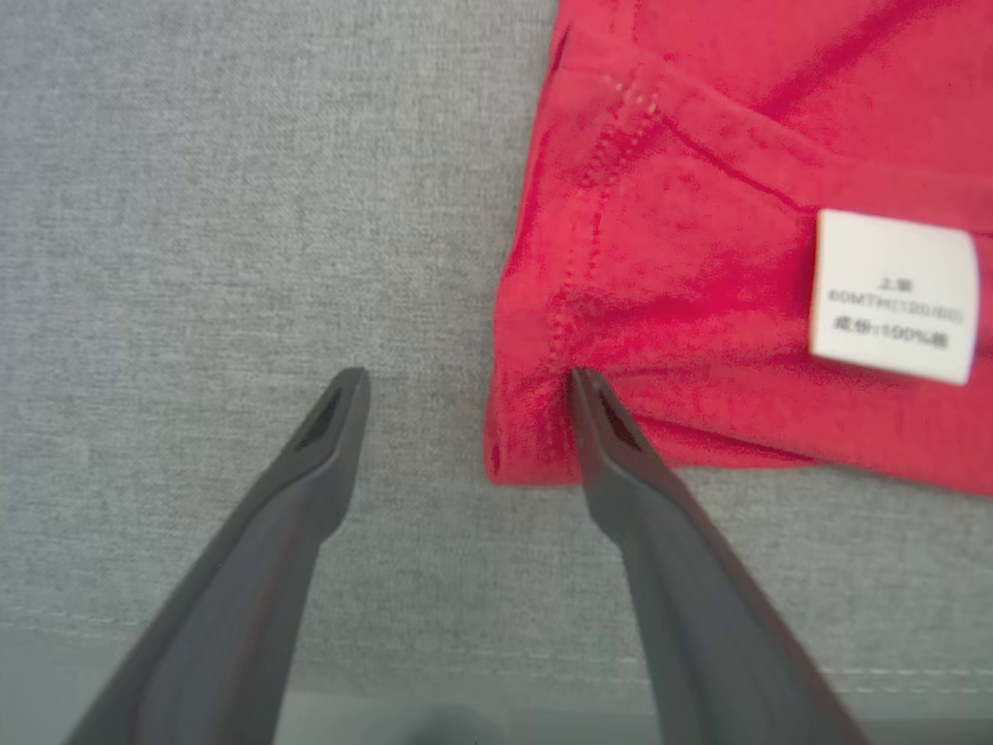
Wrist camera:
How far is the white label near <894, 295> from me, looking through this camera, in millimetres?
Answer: It's 92mm away.
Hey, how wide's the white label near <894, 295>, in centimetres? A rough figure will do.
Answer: Approximately 3cm.
